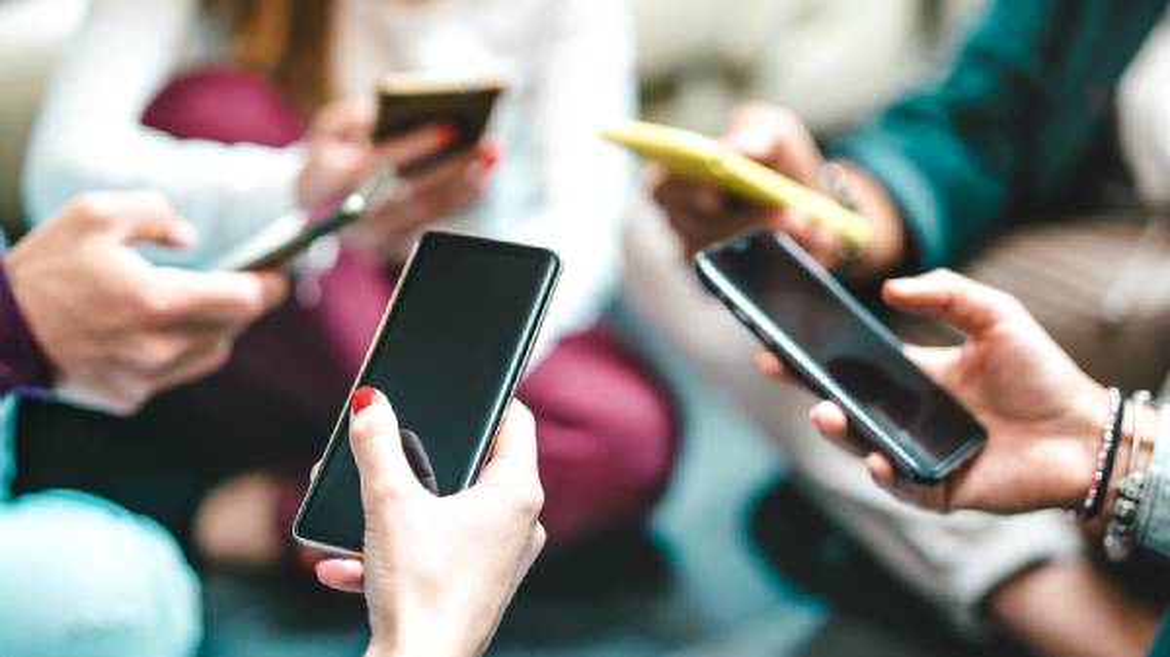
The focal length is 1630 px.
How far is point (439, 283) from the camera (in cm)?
69.1
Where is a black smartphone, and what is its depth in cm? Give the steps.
Position in the image: (439, 369)
Opposite edges: (326, 548), (517, 244)
Size in the image = sqrt((517 - 326)^2 + (548 - 244)^2) = 359 px
Real size: about 14.9 cm
Distance from the camera = focal length * real size / size in the image = 1630 * 14.9 / 359 = 67.7 cm
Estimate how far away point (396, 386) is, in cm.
66.8
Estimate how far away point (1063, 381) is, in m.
0.732
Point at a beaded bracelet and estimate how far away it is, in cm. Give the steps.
Position in the image: (1128, 490)
Opposite edges: (1118, 560), (1143, 390)
Size in the image = sqrt((1143 - 1118)^2 + (560 - 390)^2) = 172 px
Real size: about 7.5 cm
Distance from the camera = focal length * real size / size in the image = 1630 * 7.5 / 172 = 71.1 cm
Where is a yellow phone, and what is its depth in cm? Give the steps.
Position in the image: (736, 174)
Opposite edges: (611, 127), (872, 231)
Size in the image = sqrt((872 - 611)^2 + (231 - 127)^2) = 281 px
Real size: about 13.2 cm
Distance from the camera = focal length * real size / size in the image = 1630 * 13.2 / 281 = 76.6 cm
